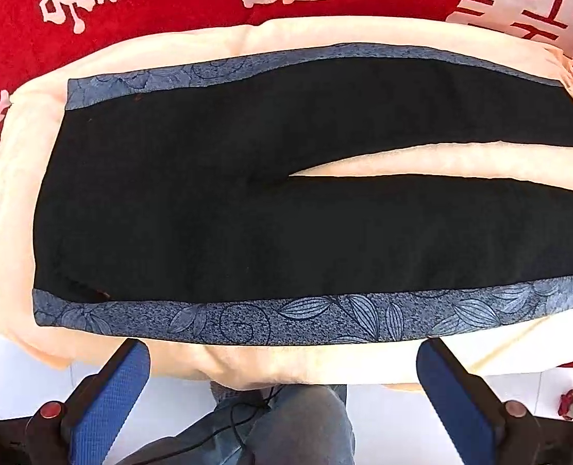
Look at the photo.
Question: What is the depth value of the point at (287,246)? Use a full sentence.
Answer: The camera is separated from the point at (287,246) by 0.300 metres.

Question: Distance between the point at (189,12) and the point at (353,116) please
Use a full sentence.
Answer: The distance from the point at (189,12) to the point at (353,116) is 0.333 metres.

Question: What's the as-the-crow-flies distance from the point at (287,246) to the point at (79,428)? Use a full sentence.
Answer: The point at (287,246) and the point at (79,428) sit about 0.251 metres from each other.

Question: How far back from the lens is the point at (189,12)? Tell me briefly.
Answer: The depth of the point at (189,12) is 0.408 metres.

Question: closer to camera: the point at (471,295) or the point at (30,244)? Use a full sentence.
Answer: Looking at the point at (471,295) and the point at (30,244), what sits nearer the lens is the point at (471,295).

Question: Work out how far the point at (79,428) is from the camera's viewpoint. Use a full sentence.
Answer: The estimated depth of the point at (79,428) from the camera is 0.058 metres.

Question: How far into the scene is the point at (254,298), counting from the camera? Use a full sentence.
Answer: The image puts the point at (254,298) at a depth of 0.300 metres.

